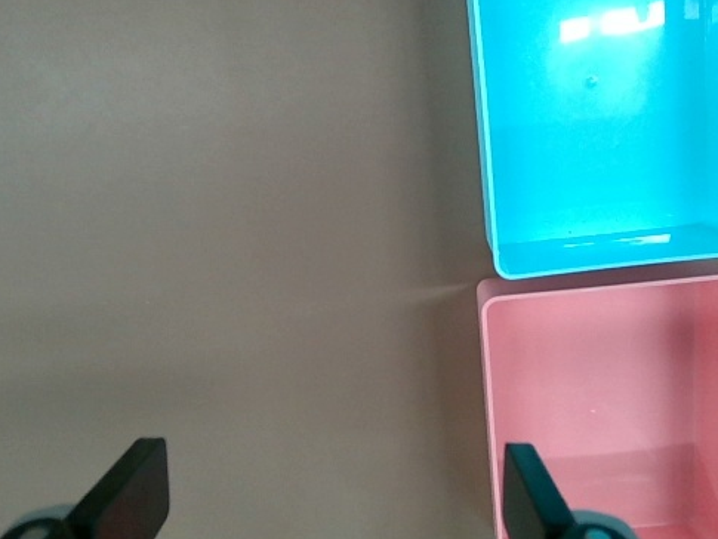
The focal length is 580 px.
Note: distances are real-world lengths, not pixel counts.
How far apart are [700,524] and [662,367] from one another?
0.178 meters

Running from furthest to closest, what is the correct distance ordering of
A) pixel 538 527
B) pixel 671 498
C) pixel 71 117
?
pixel 671 498 → pixel 71 117 → pixel 538 527

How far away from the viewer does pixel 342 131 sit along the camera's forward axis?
556 mm

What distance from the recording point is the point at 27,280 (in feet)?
1.999

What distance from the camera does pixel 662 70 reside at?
52.4 centimetres

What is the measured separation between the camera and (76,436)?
64.4cm

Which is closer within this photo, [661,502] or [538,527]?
[538,527]

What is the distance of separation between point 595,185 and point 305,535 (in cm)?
48.9

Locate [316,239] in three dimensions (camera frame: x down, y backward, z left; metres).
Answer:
(-0.031, -0.580, 0.043)

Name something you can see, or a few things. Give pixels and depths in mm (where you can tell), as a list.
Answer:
- blue bin (481, 111): 467 mm
- pink bin (493, 407)

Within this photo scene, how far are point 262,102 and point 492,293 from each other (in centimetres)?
28.6

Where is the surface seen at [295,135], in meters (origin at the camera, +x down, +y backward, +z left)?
(-0.132, -0.560, 0.062)

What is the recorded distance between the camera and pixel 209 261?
59.2cm

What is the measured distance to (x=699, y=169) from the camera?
21.29 inches

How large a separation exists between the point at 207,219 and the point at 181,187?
0.042m

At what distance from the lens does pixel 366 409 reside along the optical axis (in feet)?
2.018

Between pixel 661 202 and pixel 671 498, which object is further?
pixel 671 498

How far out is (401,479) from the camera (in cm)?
62.9
